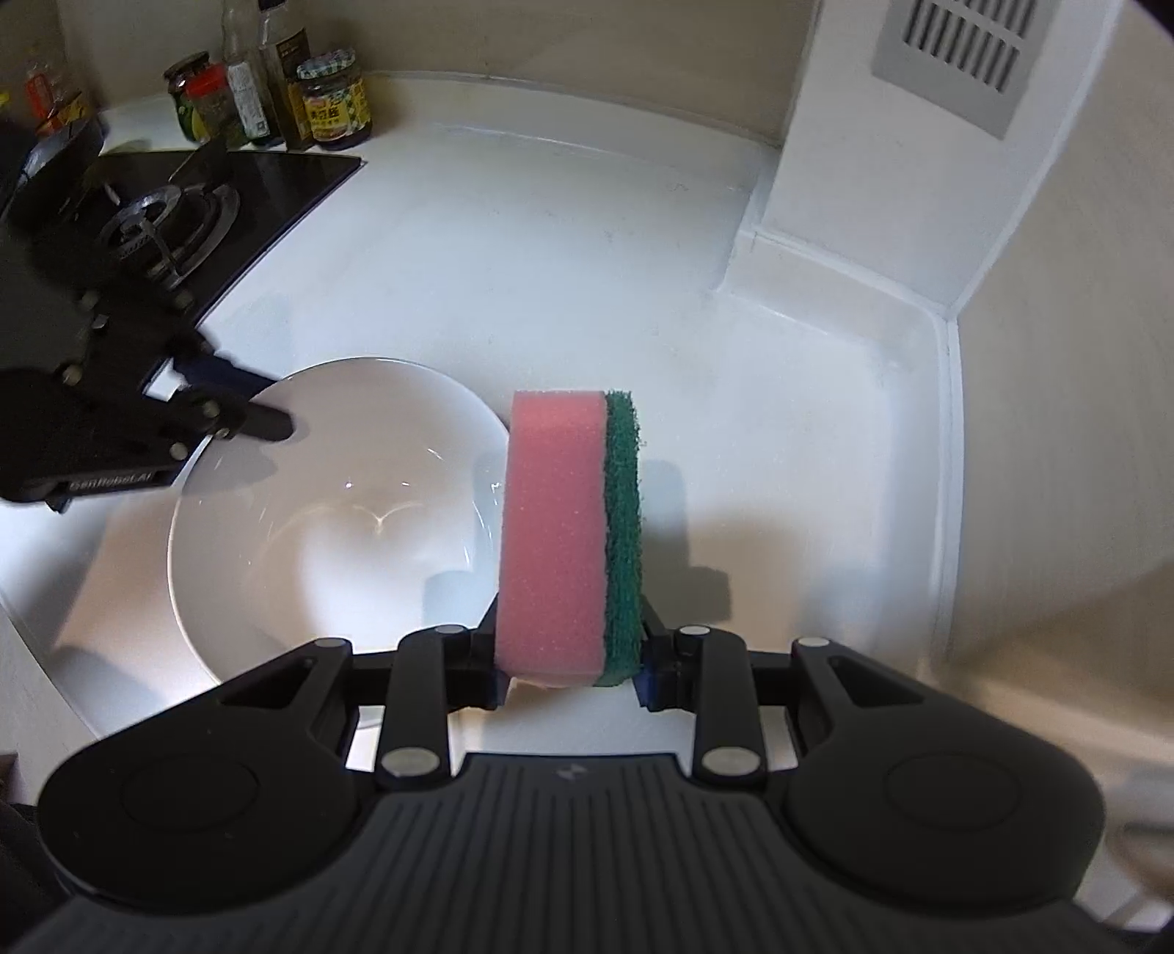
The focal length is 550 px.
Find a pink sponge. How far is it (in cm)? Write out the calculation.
Position in the image: (552, 577)
Edge pixels: (549, 684), (558, 392)
Apparent size = sqrt((558 - 549)^2 + (684 - 392)^2) = 292 px
Real size: about 5.8 cm
Depth = focal length * real size / apparent size = 550 * 5.8 / 292 = 10.9 cm
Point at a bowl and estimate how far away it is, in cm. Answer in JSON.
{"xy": [360, 528], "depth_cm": 23.6}
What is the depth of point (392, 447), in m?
0.223
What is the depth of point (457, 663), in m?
0.093
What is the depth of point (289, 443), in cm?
21.0
